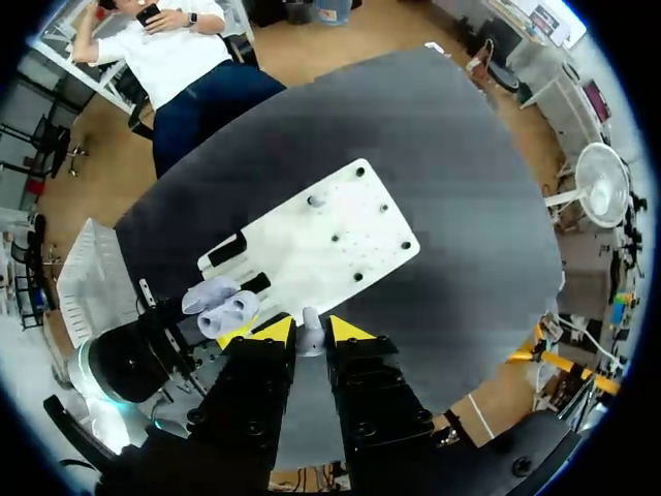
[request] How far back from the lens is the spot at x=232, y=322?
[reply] 14.5 centimeters.
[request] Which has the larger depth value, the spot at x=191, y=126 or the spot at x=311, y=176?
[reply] The spot at x=191, y=126.
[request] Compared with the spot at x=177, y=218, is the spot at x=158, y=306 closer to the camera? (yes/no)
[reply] Yes.
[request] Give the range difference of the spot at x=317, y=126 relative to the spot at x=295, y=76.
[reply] -79.7 centimeters.
